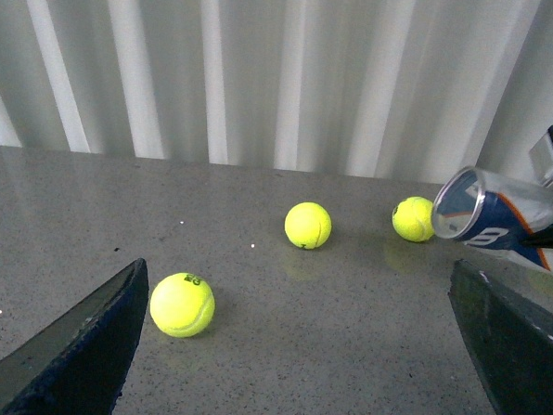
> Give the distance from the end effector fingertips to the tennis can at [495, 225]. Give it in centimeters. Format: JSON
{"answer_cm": 30.1}
